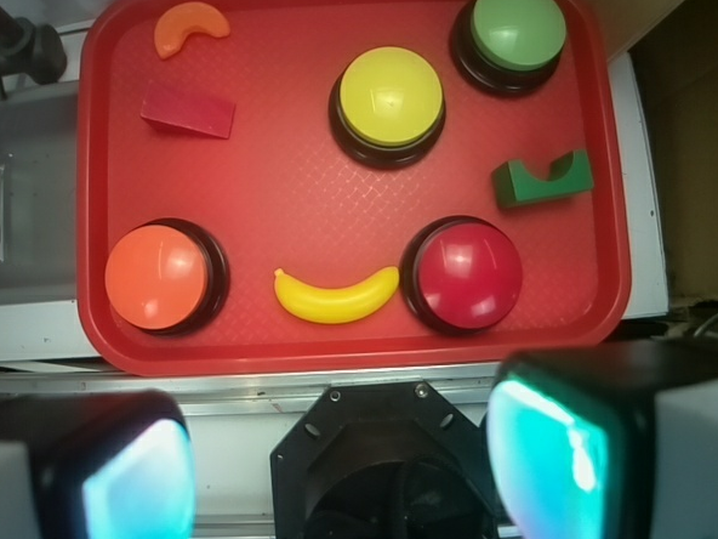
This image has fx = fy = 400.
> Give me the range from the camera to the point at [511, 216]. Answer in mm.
Around 300 mm
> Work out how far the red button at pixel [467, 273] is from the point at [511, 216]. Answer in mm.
Around 71 mm
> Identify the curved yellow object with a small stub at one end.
It is a toy banana.
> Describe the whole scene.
A red tray holds four round push buttons with black bases, along with a toy banana and a few small coloured blocks or pieces. Below the tray, a black mechanical part sits between two dark gripper fingers with glowing blue-green surfaces. Grey and white surfaces surround the tray.
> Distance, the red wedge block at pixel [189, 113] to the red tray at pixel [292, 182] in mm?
Around 92 mm
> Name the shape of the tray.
Rectangle with rounded corners
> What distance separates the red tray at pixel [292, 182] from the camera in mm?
Around 298 mm
